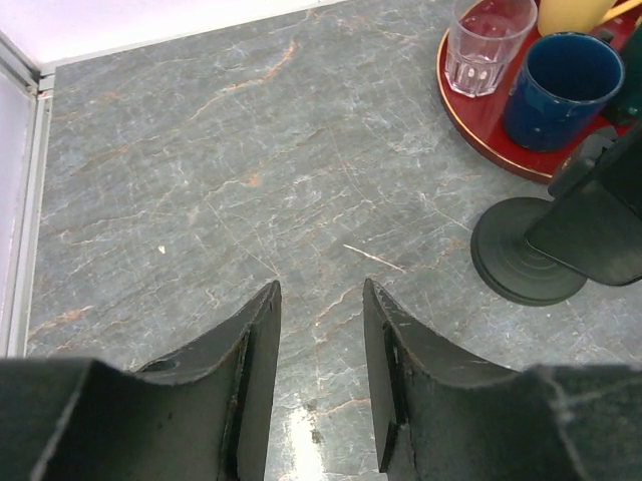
Operator: Give me the depth of the blue mug.
Robot: 42 cm
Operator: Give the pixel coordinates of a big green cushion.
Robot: This image doesn't seem to have a big green cushion in it.
